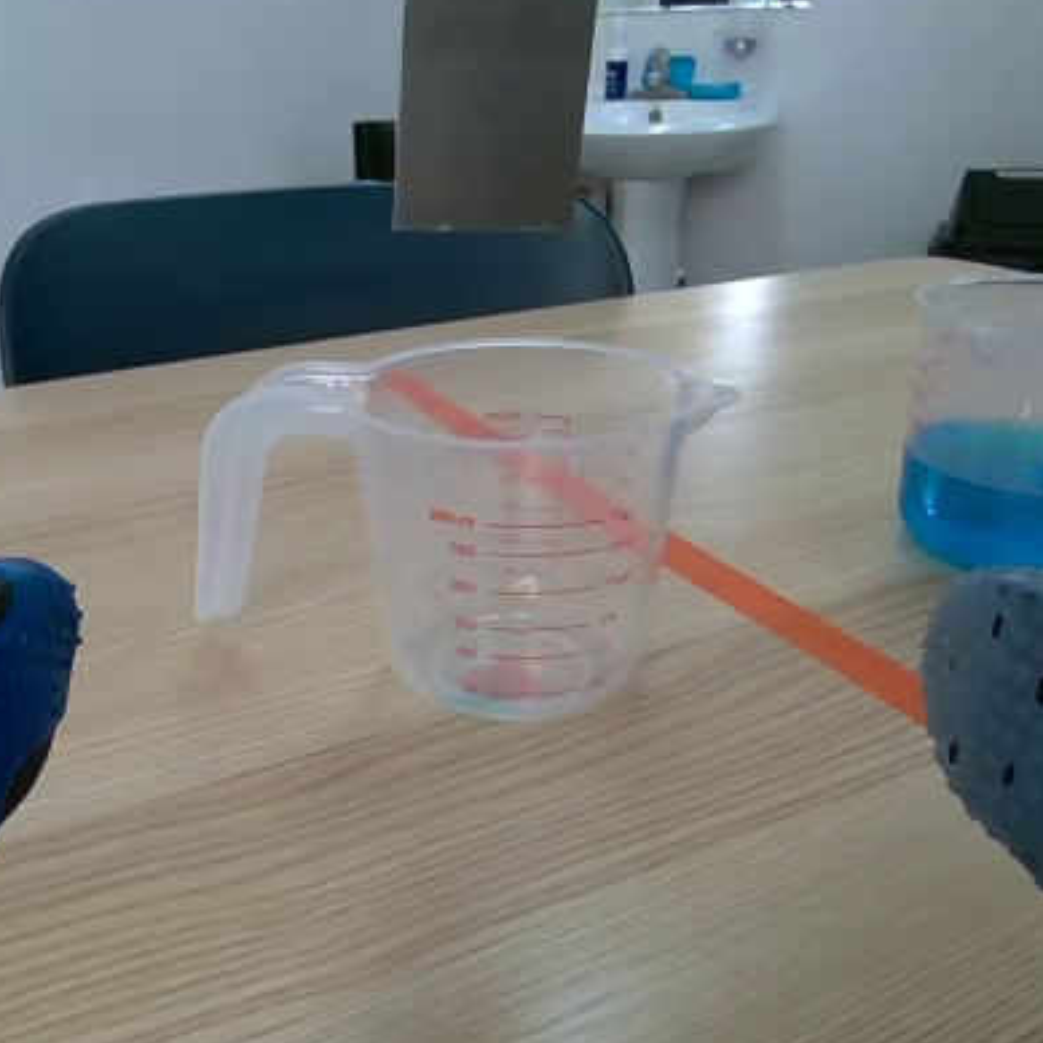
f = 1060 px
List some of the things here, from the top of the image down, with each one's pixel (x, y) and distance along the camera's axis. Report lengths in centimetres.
soap bottle: [618, 63]; 248.6 cm
metal faucet: [655, 73]; 248.6 cm
white sink: [647, 151]; 229.0 cm
dark blue chair: [121, 285]; 67.8 cm
clear plastic measuring cup: [518, 494]; 24.4 cm
orange strip: [870, 668]; 31.3 cm

